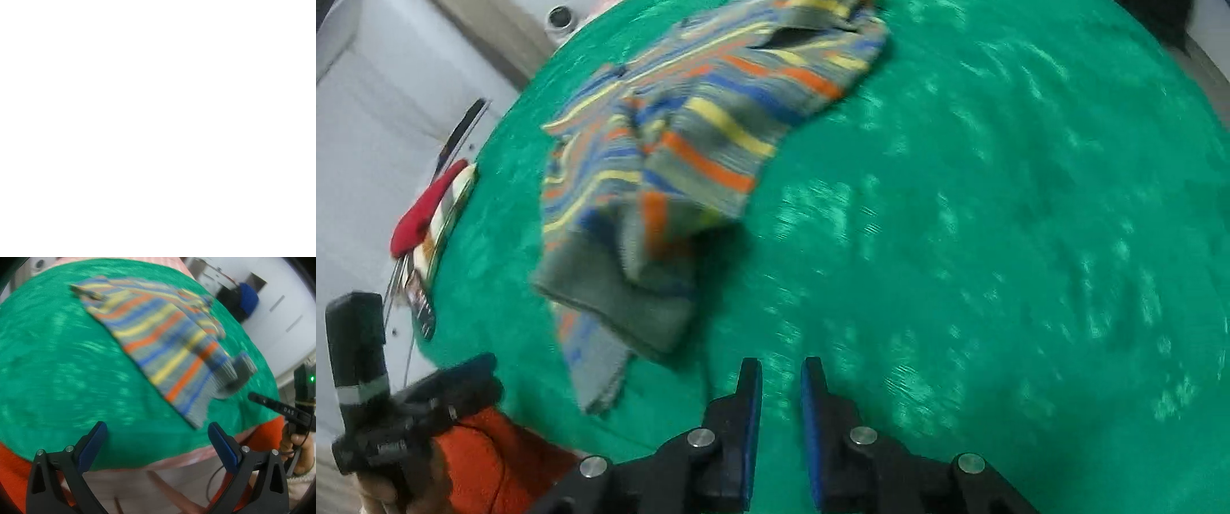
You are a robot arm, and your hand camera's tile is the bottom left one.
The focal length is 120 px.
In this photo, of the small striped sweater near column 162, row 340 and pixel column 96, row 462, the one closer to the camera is pixel column 96, row 462.
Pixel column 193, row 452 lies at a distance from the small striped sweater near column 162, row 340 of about 17.6 centimeters.
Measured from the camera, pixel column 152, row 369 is 16.0 centimeters away.
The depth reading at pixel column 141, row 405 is 14.1 centimeters.
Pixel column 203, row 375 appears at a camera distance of 17.8 centimeters.
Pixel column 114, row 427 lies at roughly 12.3 centimeters from the camera.
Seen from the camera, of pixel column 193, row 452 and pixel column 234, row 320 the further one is pixel column 234, row 320.
